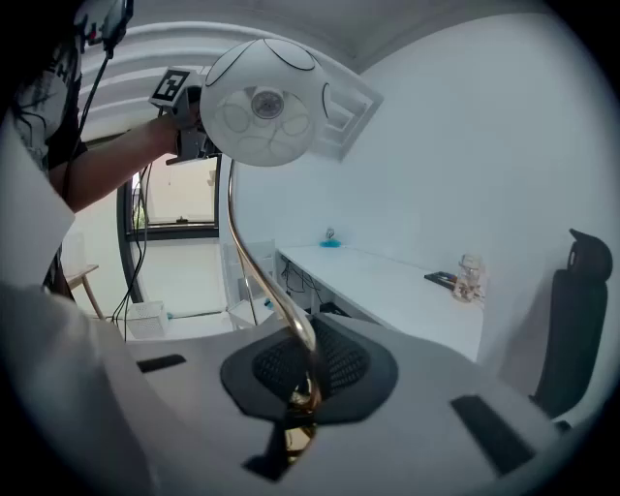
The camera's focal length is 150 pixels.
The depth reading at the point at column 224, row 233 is 87.5 centimeters.
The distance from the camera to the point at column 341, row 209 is 131.8 centimeters.
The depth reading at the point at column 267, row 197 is 102.3 centimeters.
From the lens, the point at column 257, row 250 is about 98.6 centimeters away.
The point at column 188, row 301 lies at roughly 111.4 centimeters from the camera.
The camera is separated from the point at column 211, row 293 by 122.0 centimeters.
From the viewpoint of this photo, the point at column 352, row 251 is 110.9 centimeters away.
